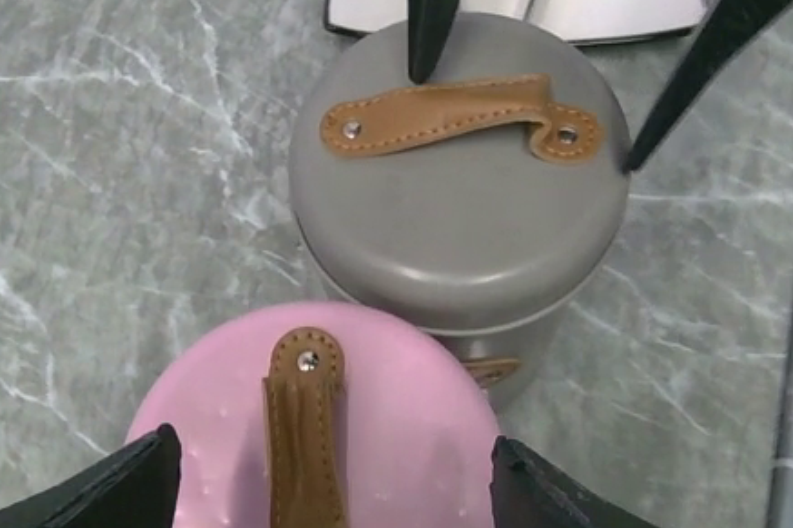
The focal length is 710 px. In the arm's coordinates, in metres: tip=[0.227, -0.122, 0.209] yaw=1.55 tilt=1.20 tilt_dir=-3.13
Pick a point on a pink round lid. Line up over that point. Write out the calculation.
Pink round lid: at (420, 434)
Going straight down, the gripper lands at: (352, 479)
Gap right in the picture ≈ 0.018 m
Gap up in the picture ≈ 0.012 m
Picture right, in the arm's axes = (cos(yaw), sin(yaw)) = (cos(1.55), sin(1.55)) = (0.021, 1.000)
Picture up, in the arm's axes = (-sin(yaw), cos(yaw)) = (-1.000, 0.021)
Move = gap right × picture right + gap up × picture up = 0.018 × (0.021, 1.000) + 0.012 × (-1.000, 0.021) = (-0.012, 0.018) m
New position = tip + move = (0.227, -0.122) + (-0.012, 0.018) = (0.215, -0.104) m
Distance to move = √((-0.012)² + 0.018²) = 0.022 m
Already lined up (within 0.02 m)? 0.022 ≥ 0.02, so no
